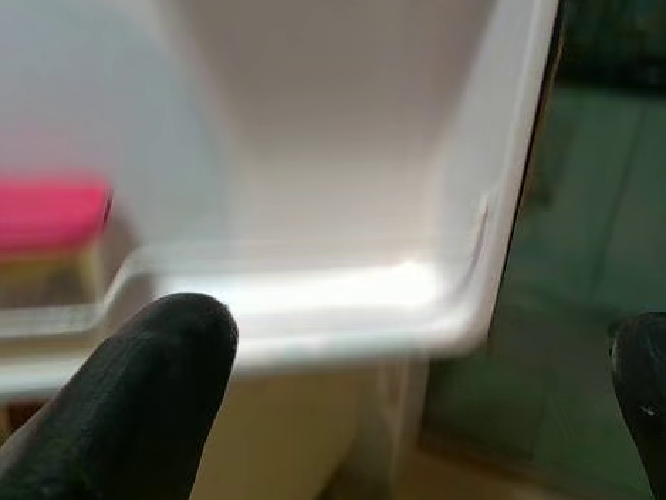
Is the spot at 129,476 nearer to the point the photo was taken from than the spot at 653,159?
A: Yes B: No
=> A
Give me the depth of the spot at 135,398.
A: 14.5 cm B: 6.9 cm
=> B
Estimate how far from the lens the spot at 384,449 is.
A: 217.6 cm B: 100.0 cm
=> B
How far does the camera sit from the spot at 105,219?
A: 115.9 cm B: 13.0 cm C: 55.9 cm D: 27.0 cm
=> D
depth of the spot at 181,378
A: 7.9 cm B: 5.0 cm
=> A
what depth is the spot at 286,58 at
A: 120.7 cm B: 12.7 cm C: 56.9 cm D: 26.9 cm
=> D
